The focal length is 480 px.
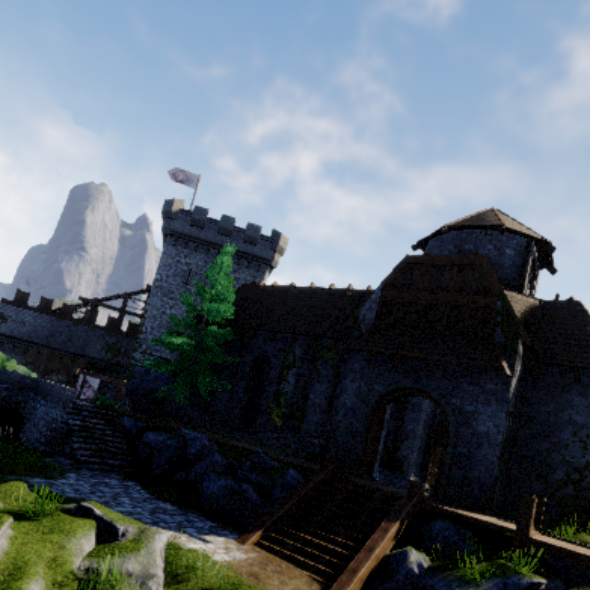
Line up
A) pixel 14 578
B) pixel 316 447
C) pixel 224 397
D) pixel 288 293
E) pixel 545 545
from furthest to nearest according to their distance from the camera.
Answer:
pixel 288 293, pixel 224 397, pixel 316 447, pixel 545 545, pixel 14 578

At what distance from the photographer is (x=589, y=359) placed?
17797mm

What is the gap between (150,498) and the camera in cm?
1436

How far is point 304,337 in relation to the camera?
2457 cm

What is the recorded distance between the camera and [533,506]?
12.4m

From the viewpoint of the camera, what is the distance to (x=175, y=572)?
9417 millimetres

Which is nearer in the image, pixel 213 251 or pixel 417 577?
pixel 417 577

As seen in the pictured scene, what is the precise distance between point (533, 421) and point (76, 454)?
17.1 meters

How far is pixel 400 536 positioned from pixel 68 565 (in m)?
9.24

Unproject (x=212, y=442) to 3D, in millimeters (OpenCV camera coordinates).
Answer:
(-3116, 5597, 17378)

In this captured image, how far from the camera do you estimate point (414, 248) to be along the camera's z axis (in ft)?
82.8

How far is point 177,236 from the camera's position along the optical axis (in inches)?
1765

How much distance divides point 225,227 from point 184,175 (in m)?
6.99

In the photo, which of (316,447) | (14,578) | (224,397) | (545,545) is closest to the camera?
(14,578)

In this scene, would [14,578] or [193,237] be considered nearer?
[14,578]

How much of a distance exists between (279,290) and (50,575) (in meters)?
21.9

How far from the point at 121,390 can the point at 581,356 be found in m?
32.8

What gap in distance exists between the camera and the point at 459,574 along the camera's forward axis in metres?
11.0

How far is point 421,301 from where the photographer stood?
62.4ft

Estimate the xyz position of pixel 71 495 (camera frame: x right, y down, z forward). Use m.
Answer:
(-6.15, 5.55, 12.44)

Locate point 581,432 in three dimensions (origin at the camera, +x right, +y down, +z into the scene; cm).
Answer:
(1033, 505, 1729)

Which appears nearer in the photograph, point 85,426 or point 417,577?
point 417,577

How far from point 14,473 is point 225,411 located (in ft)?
42.7
